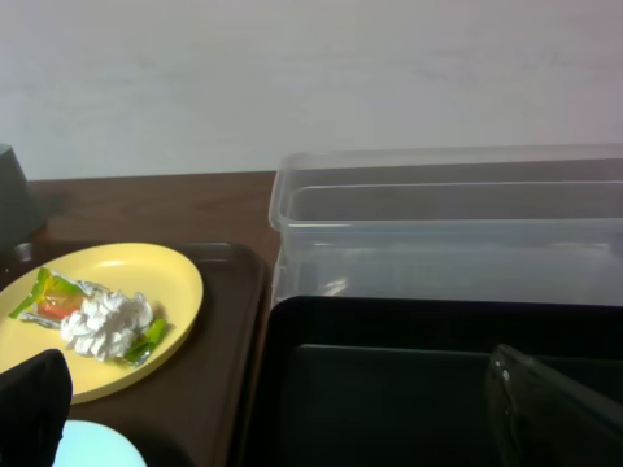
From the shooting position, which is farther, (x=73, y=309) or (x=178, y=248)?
(x=178, y=248)

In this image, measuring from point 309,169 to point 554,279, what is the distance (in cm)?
23.6

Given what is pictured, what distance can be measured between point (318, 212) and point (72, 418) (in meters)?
0.258

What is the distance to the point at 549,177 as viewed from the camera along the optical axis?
38.8 cm

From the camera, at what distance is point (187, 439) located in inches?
10.13

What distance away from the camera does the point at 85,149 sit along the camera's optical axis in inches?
23.41

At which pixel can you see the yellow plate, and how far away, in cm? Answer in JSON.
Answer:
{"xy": [166, 278], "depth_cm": 38.4}

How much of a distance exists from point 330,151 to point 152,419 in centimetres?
43.5

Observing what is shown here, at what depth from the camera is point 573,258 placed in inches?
16.36

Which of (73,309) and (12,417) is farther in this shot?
(73,309)

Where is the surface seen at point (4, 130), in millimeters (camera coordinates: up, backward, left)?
(153, -576, 454)

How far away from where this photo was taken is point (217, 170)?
2.024 feet

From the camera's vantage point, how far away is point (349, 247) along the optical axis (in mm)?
369

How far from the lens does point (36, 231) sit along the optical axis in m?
0.480

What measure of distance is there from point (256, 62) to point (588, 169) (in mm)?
385

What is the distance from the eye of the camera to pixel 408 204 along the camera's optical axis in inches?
15.74

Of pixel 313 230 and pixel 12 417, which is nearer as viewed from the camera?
pixel 12 417

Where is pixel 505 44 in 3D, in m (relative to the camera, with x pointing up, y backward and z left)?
(0.233, -0.541, -0.238)

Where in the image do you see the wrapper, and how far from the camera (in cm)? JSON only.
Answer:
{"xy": [46, 297], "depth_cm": 33.8}
